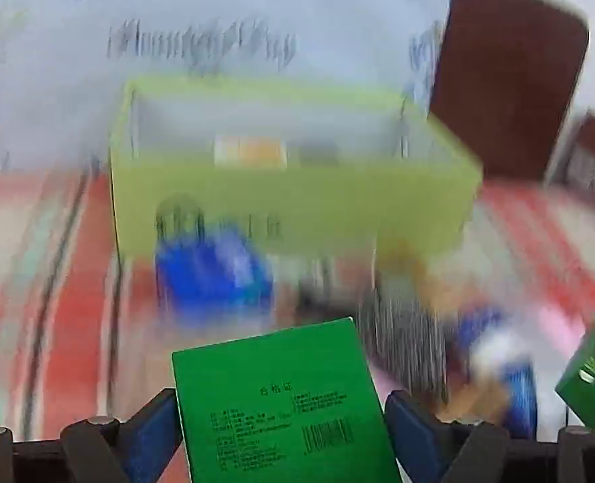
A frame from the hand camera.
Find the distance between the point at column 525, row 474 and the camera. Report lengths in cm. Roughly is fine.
8

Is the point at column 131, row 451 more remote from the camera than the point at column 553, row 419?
no

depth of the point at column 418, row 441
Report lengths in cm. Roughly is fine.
11

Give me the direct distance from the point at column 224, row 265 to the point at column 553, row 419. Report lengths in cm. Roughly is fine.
23

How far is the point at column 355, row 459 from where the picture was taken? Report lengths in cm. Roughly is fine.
12

